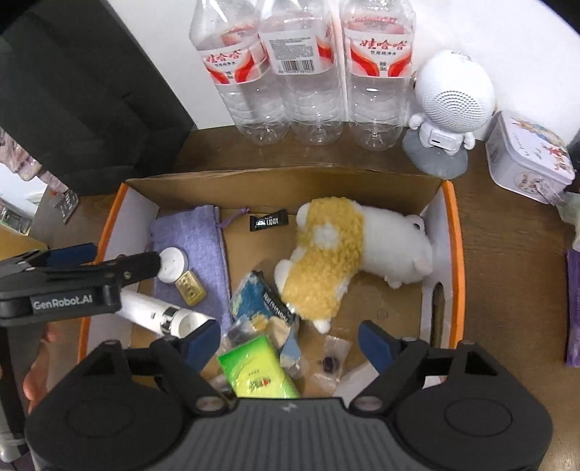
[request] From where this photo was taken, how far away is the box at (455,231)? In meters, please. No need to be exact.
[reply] around 0.17 m
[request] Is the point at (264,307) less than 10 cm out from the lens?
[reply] no
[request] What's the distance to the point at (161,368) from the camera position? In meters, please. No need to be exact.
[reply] around 0.07 m
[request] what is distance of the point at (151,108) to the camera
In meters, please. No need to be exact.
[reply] around 0.27 m
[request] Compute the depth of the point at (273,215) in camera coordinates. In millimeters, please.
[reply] around 270 mm
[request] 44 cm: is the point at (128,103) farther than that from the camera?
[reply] no
